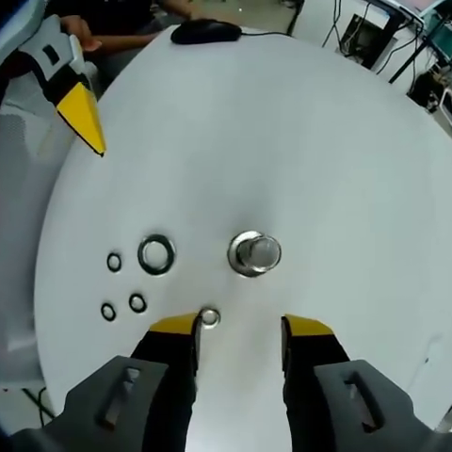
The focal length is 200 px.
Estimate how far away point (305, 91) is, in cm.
19.2
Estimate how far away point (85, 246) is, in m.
0.160
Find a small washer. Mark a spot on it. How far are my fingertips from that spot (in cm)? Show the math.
Where the fingertips would meet: at (238, 321), depth ≈ 12.5 cm
Small washer: at (159, 239), depth ≈ 16.2 cm
Forward = object depth - fingertip depth = 16.2 - 12.5 = 3.7 cm
Right of the fingertips ≈ -6.6 cm
Down from the fingertips ≈ -5.3 cm
Total distance = sqrt(forward^2 + right^2 + down^2) = sqrt(3.7^2 + (-6.6)^2 + (-5.3)^2) = 9.2 cm
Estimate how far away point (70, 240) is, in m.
0.160
